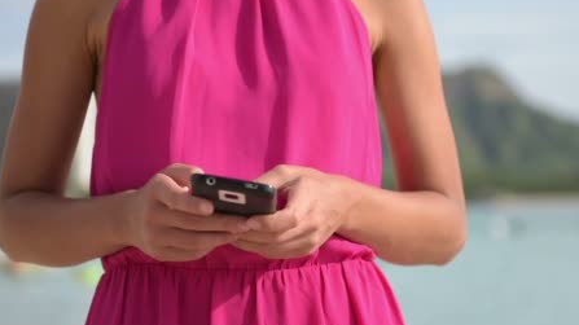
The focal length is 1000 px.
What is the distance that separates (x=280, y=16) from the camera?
3.77 ft

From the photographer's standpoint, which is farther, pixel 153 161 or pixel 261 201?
pixel 153 161

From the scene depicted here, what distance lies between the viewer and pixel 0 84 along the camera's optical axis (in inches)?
2735

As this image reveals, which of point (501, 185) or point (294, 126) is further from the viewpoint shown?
point (501, 185)

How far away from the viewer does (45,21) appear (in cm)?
120

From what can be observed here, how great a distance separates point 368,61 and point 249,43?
145 millimetres

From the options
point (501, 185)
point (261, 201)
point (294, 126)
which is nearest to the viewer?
point (261, 201)

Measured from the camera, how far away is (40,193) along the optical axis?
3.94 ft

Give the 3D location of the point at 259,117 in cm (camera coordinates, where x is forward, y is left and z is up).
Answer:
(110, 3, 5)

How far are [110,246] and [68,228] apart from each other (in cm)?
6

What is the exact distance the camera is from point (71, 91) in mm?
1217

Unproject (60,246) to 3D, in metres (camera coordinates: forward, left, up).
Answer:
(1.16, 0.27, -0.10)

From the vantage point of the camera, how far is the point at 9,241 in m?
1.22

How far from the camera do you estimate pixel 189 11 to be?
3.74 feet

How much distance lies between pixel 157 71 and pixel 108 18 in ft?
0.39

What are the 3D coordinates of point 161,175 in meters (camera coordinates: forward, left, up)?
(0.96, 0.12, -0.01)

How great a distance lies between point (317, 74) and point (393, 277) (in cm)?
2767

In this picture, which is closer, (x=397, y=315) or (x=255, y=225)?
(x=255, y=225)

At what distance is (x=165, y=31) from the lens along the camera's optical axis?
1129mm

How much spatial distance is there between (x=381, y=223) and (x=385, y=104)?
0.19m

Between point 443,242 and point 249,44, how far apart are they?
342mm

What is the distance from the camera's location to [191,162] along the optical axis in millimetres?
1093

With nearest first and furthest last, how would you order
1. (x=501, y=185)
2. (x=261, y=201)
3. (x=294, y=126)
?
1. (x=261, y=201)
2. (x=294, y=126)
3. (x=501, y=185)
